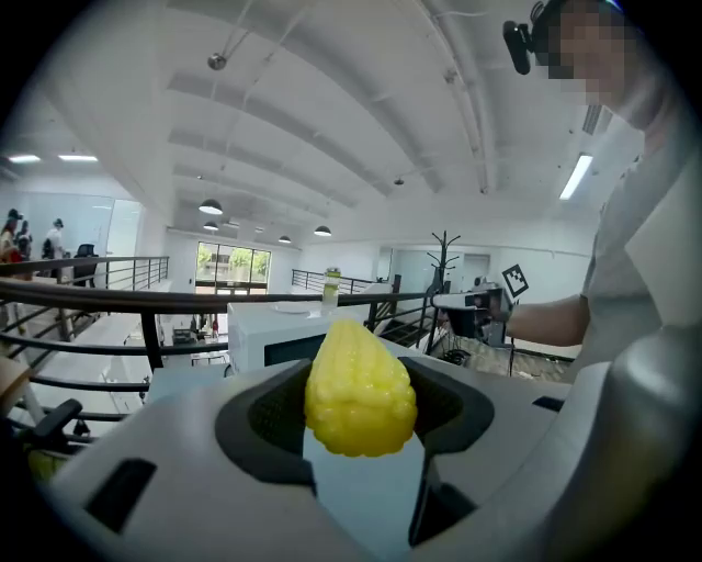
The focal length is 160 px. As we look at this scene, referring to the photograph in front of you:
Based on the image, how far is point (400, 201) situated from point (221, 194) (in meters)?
5.832

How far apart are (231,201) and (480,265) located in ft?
28.745

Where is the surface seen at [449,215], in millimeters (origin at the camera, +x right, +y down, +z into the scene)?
(2409, -1590, 3609)

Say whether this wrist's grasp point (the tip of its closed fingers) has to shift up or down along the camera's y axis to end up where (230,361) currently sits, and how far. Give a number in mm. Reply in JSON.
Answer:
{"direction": "down", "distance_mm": 257}

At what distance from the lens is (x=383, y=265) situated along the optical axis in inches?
233.39

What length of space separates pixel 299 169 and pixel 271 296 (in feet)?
14.231

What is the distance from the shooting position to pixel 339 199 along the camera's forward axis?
506.7 cm

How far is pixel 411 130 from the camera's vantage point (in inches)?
82.39

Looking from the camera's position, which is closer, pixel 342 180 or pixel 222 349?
pixel 222 349

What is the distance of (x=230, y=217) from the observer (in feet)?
17.118

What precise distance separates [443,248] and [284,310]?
1.603 meters

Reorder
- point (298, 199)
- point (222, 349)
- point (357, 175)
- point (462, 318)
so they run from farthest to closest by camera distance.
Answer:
point (298, 199), point (357, 175), point (222, 349), point (462, 318)

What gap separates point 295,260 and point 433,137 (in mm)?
6854

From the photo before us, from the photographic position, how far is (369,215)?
5.299m

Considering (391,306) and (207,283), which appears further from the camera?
(207,283)

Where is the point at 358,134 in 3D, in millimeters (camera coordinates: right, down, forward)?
(114, -2678, 2466)

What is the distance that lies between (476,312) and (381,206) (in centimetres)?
535.0

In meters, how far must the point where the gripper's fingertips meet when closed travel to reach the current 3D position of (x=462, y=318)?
0.275

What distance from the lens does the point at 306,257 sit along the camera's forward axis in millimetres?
7429

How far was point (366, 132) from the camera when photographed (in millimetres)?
2379

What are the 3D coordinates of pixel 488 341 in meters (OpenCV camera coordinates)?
(0.255, 0.116, 0.246)

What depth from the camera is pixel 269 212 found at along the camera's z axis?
19.892 ft

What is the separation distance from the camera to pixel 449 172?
9.568 feet

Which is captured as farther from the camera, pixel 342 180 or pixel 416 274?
pixel 416 274

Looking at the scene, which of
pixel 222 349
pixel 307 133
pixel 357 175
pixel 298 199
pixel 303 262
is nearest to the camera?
pixel 222 349

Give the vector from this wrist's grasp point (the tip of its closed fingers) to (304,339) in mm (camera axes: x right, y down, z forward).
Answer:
(-147, 122, 348)

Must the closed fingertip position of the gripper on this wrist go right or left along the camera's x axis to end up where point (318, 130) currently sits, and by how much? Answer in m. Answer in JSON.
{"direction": "left", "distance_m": 0.628}
